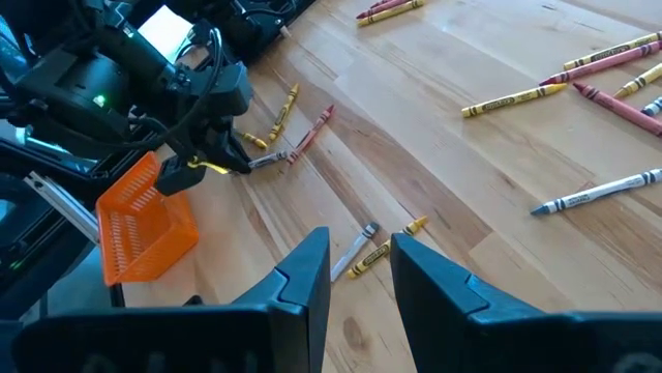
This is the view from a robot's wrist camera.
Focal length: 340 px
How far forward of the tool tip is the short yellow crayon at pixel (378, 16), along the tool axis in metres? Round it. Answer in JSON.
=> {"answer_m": 0.41}
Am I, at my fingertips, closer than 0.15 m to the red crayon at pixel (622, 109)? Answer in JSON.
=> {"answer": false}
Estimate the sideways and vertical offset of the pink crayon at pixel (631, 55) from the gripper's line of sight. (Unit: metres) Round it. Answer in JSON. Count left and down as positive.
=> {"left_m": -0.24, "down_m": -0.06}
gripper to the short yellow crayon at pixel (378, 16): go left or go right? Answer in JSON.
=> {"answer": "right"}
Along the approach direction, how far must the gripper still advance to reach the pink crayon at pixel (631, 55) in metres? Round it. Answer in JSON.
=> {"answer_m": 0.21}
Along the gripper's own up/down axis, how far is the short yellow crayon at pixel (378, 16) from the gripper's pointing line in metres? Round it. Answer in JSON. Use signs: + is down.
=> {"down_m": -0.11}
